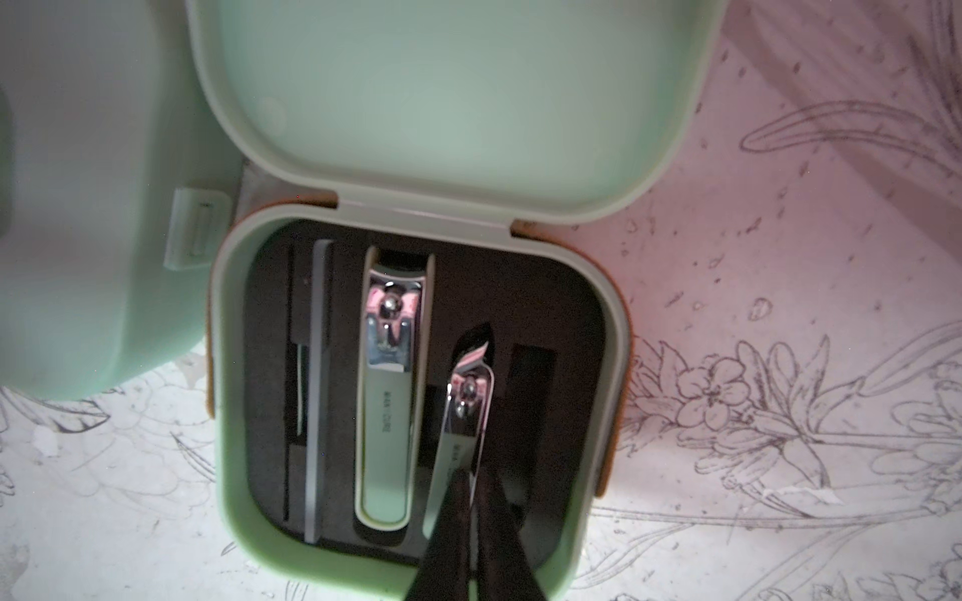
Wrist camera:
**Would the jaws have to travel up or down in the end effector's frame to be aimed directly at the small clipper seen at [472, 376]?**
Up.

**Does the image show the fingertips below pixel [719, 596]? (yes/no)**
No.

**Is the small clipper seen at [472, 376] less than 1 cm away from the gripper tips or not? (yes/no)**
No.

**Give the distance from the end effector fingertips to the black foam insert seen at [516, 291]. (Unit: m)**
0.053 m.

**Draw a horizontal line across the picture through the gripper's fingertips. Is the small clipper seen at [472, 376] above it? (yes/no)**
Yes.

